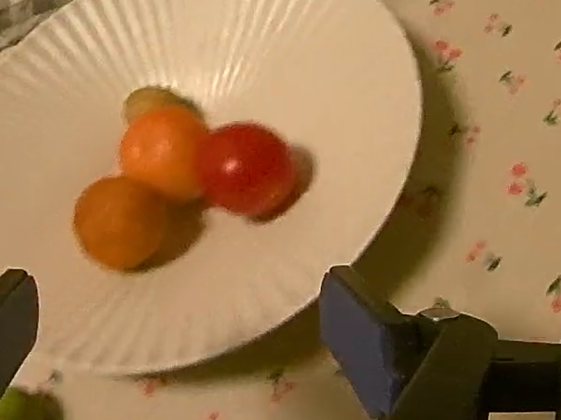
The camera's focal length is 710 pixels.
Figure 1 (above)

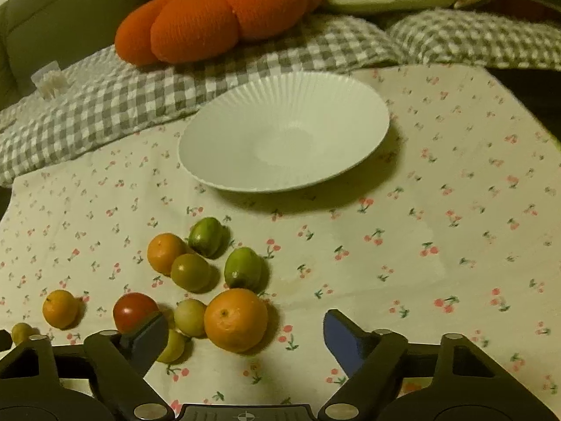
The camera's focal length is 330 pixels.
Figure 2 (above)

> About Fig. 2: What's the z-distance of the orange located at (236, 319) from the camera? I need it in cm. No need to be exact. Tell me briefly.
19 cm from the camera.
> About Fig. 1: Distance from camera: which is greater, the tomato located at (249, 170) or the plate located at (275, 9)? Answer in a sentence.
That's the plate.
